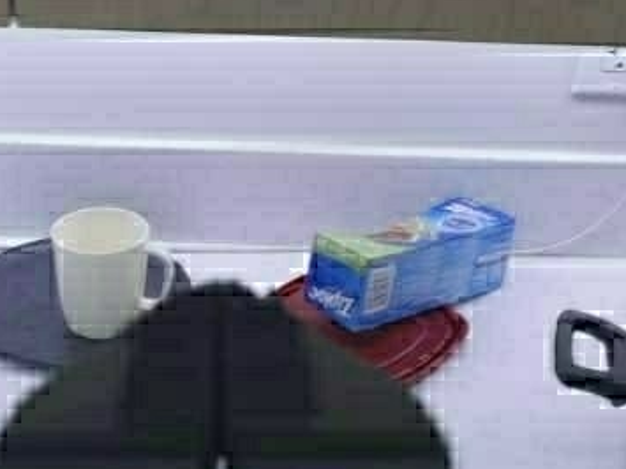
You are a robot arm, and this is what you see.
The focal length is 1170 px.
What depth does the camera see pixel column 570, row 147 at, in cm?
100.7 cm.
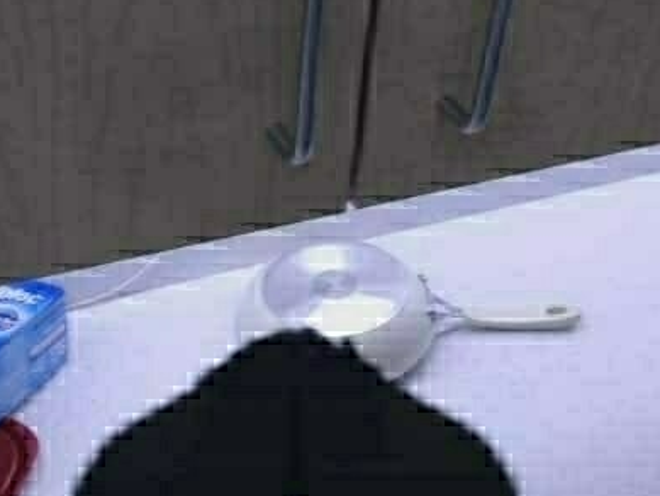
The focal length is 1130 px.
What depth does the camera see pixel column 584, row 330 at, in cm?
88.7 cm.
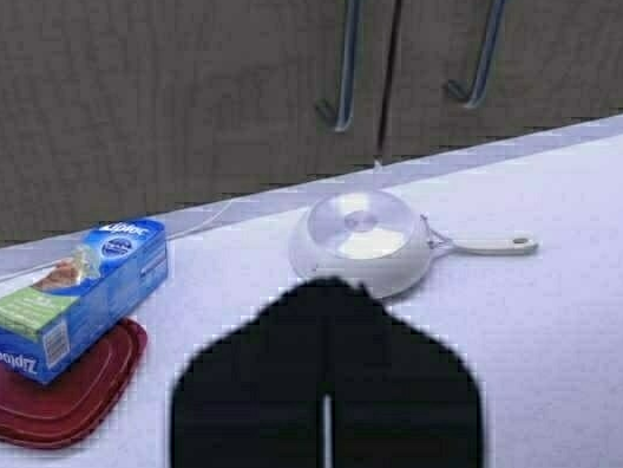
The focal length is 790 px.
What depth does the camera see pixel column 310, row 225 at, in cm?
81.5 cm.
